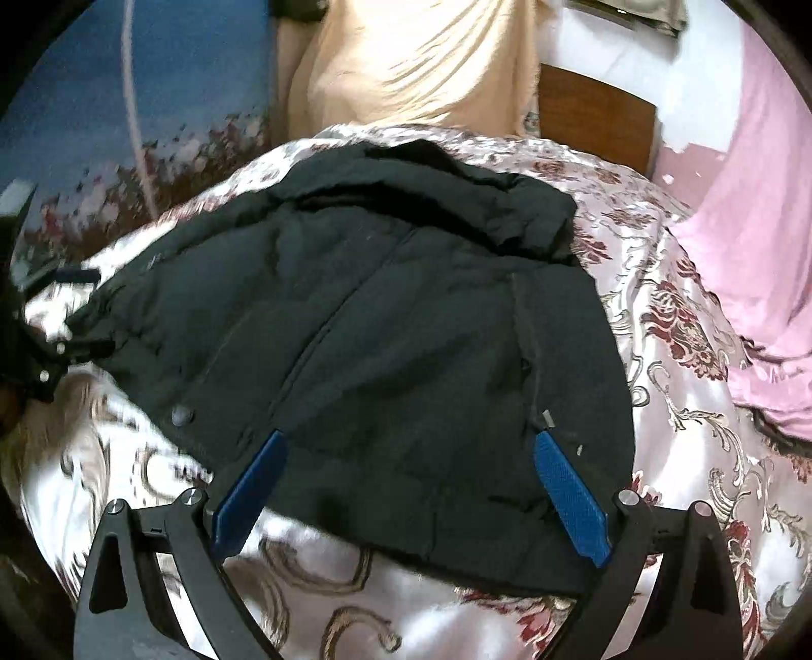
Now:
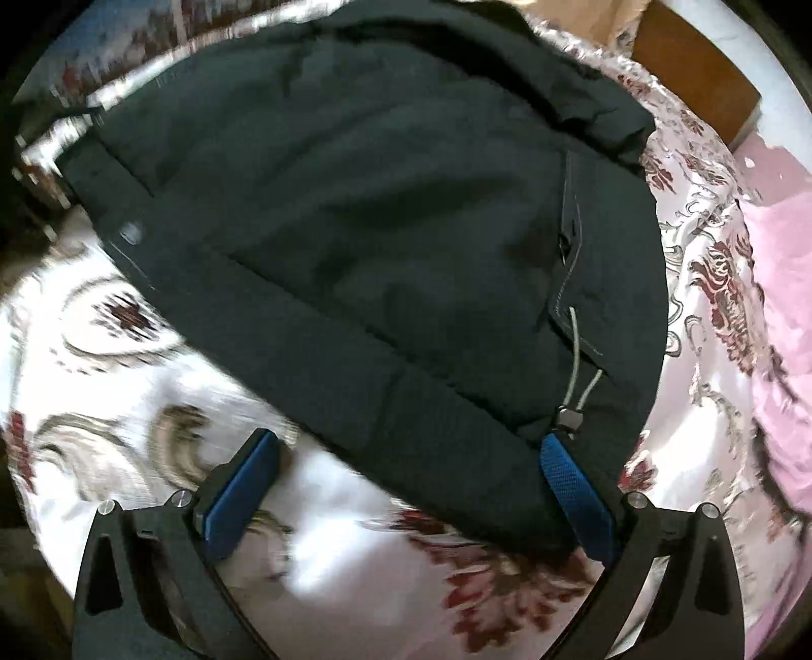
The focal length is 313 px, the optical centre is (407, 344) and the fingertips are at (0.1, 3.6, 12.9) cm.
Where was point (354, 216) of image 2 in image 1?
[369, 392]
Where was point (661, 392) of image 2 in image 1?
[639, 437]
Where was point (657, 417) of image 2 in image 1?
[643, 457]
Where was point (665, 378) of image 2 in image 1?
[640, 426]
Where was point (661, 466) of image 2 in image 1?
[662, 491]
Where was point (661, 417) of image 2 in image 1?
[647, 453]
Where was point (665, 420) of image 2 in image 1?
[653, 453]
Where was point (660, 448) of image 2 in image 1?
[657, 478]
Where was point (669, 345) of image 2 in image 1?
[637, 399]
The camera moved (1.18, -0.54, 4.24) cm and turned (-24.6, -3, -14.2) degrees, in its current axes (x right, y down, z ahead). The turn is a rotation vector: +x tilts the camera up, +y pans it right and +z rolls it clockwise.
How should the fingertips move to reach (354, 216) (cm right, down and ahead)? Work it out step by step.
Match in image 1: (369, 392)
Lens distortion: too large to triangulate
Depth ≈ 13.5 cm
Right of the camera ≈ -2.4 cm
Down from the camera ≈ -6.0 cm
From the fingertips = (right, down, depth) - fingertips = (-2.4, -6.0, 13.5) - (0.1, 3.6, 12.9) = (-2.5, -9.6, 0.6) cm
If I closed now, would that point be between the fingertips? no
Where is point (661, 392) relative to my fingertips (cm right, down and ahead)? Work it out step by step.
Match in image 1: (639, 437)
Lens distortion: too large to triangulate
Depth ≈ 17.0 cm
Right of the camera ≈ 18.4 cm
Down from the camera ≈ 3.5 cm
From the fingertips = (right, down, depth) - fingertips = (18.4, 3.5, 17.0) - (0.1, 3.6, 12.9) = (18.3, -0.1, 4.1) cm
If I closed now, would that point be between the fingertips? no
